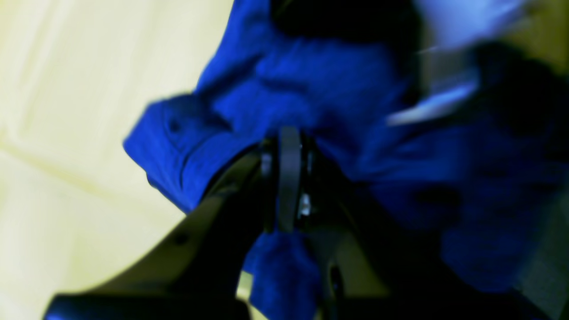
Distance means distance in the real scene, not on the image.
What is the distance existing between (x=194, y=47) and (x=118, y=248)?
14.5 cm

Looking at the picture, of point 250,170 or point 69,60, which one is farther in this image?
point 69,60

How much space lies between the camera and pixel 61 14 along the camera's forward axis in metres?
0.173

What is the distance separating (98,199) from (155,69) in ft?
0.321

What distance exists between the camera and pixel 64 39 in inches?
6.79

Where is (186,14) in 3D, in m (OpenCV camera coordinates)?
(-0.068, -0.098, 0.159)

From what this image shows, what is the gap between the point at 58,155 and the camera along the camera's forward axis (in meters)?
0.172

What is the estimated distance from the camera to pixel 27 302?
0.177 metres

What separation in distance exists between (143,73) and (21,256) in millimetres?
168

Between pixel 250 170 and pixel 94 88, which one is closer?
pixel 250 170

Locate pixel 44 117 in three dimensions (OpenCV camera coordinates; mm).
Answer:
(-179, -33, 174)

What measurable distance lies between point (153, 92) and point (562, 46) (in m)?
0.235

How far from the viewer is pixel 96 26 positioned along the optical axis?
0.169 meters

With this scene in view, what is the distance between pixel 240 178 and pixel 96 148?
0.143m

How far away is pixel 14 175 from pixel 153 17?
0.159 metres

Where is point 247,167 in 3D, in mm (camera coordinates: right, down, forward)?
(-16, 2, 92)

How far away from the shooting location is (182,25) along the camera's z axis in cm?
15.9

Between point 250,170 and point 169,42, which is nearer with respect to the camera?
point 250,170

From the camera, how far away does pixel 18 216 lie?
177mm

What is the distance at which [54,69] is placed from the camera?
0.173m

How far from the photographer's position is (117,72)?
165 millimetres
